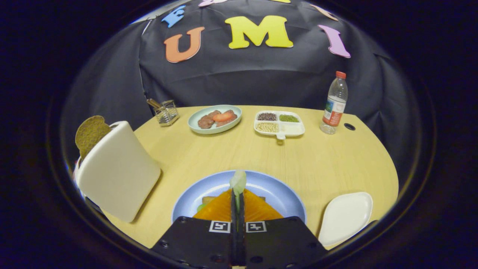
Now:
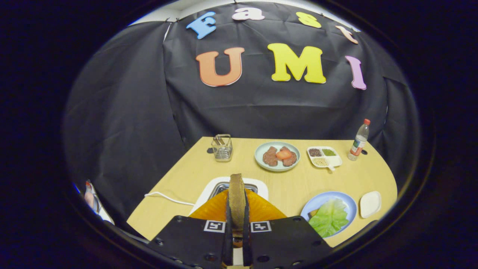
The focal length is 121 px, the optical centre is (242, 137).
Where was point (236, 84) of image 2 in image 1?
[195, 57]
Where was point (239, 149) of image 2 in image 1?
[186, 115]
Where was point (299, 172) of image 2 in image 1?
[231, 138]
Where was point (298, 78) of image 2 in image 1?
[258, 44]
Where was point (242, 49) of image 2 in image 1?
[203, 27]
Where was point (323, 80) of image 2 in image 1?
[289, 44]
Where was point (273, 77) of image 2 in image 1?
[230, 46]
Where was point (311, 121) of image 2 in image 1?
[277, 88]
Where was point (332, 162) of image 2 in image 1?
[288, 129]
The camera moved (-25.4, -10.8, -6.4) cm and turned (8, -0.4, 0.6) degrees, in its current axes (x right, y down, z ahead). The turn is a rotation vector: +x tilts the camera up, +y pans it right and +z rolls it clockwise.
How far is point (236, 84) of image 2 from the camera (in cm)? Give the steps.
Match in image 1: (195, 57)
Lens distortion: too large to triangulate
Depth: about 66.3 cm
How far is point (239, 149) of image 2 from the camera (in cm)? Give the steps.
Match in image 1: (186, 115)
Lens distortion: too large to triangulate
Depth: about 62.5 cm
